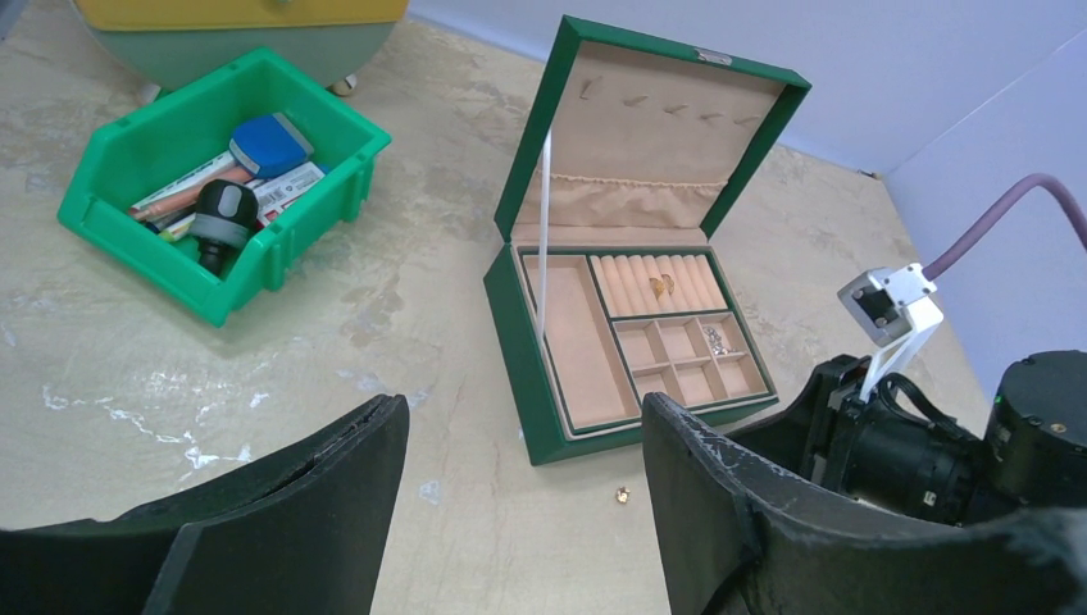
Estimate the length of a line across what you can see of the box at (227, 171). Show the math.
Real span ≈ 18.6 cm
Endpoints: (150, 281), (298, 72)
Apparent span = √((298 − 150)² + (281 − 72)²) = 256 px
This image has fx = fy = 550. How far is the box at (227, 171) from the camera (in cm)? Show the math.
Distance = focal length × real span ÷ apparent span = 550 × 18.6 ÷ 256 = 40.0 cm
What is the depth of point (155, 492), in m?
0.323
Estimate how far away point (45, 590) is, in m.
0.045
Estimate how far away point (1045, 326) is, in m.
0.721
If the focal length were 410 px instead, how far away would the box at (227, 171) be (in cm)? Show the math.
Distance = focal length × real span ÷ apparent span = 410 × 18.6 ÷ 256 = 29.8 cm
